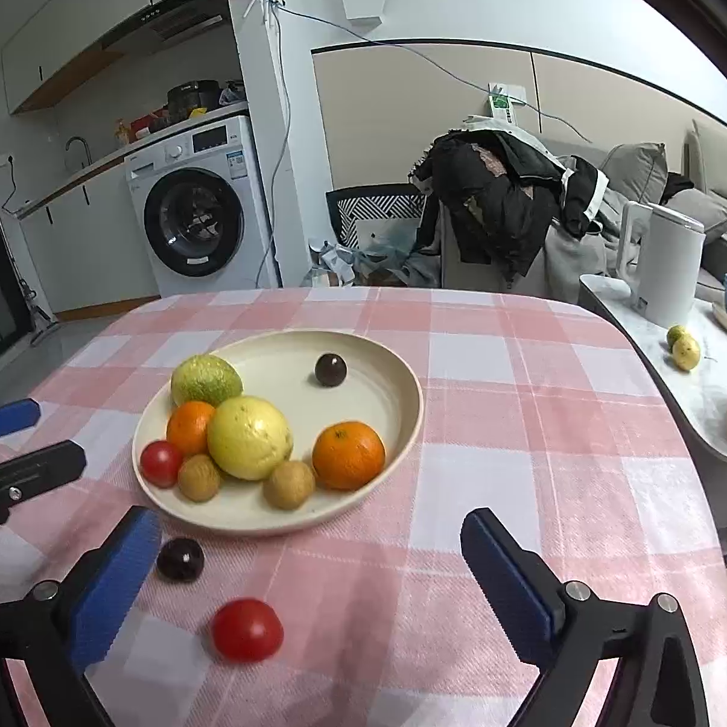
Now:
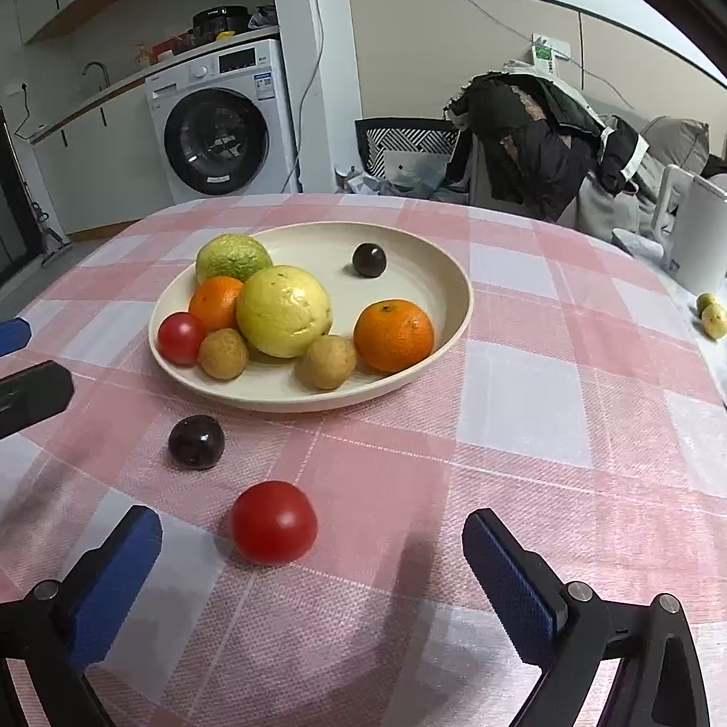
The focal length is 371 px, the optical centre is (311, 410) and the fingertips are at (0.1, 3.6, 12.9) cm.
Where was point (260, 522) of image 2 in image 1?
[235, 632]
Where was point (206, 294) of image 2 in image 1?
[181, 421]
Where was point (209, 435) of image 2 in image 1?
[190, 554]
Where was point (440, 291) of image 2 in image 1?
[396, 396]
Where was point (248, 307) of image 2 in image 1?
[217, 439]
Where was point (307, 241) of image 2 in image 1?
[272, 352]
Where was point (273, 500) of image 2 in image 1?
[245, 614]
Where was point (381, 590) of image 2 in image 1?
[342, 681]
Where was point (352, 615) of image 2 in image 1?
[318, 700]
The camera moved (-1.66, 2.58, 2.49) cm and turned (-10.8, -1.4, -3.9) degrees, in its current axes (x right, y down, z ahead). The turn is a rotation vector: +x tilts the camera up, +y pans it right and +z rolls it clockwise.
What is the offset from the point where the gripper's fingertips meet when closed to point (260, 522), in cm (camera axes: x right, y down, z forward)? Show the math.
In image 1: (235, 632)
Lens distortion: too large to triangulate
Depth ~ 12.7 cm
Right of the camera ~ -1.8 cm
Down from the camera ~ 4.0 cm
Offset = (right, down, depth) - fingertips = (-1.8, 4.0, 12.7) - (0.1, 3.6, 12.9) = (-1.9, 0.4, -0.2) cm
Between the fingers? yes
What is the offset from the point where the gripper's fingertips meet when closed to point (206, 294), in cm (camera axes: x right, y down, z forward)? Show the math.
In image 1: (181, 421)
Lens distortion: too large to triangulate
Depth ~ 21.0 cm
Right of the camera ~ -6.3 cm
Down from the camera ~ -7.0 cm
Offset = (right, down, depth) - fingertips = (-6.3, -7.0, 21.0) - (0.1, 3.6, 12.9) = (-6.4, -10.6, 8.1) cm
Between the fingers? no
